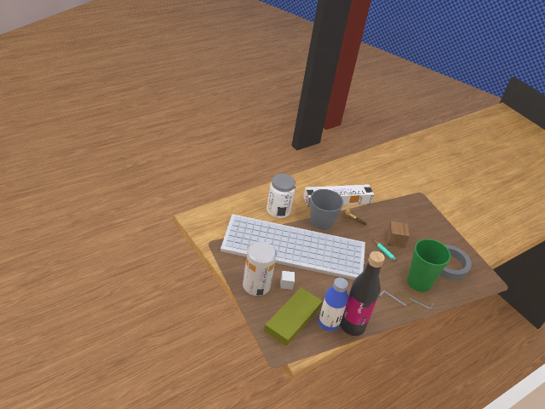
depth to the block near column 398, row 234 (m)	1.54
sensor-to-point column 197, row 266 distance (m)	2.43
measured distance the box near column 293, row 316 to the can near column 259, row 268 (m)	0.13
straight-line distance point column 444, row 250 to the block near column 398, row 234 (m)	0.15
